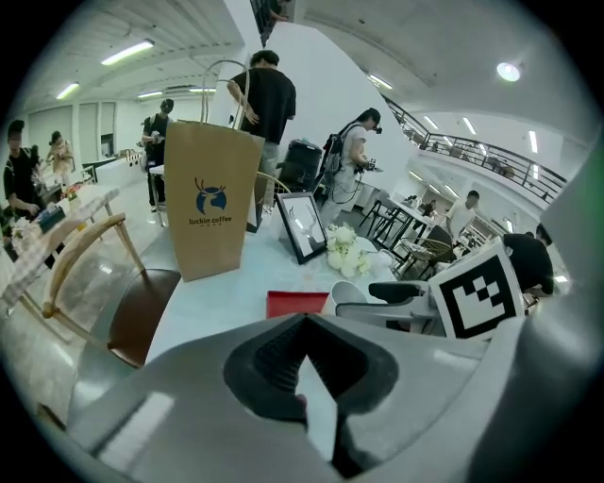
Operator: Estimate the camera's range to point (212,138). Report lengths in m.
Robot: About 0.128 m from the camera.
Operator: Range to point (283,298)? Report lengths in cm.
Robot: About 28.1 cm from the camera.
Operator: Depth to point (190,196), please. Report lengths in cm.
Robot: It's 15.3 cm away.
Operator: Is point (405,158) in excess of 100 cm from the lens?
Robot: Yes.
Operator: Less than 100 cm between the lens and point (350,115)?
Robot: No.
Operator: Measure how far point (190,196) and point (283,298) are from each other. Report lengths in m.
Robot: Close to 0.242 m.
